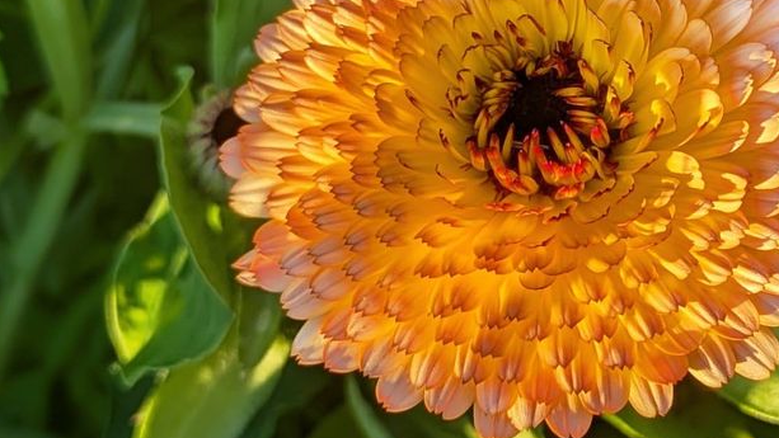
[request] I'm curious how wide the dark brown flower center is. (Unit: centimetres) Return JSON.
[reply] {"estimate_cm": 1.6}
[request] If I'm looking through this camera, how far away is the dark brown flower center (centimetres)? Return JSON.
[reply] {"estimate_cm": 20.3}
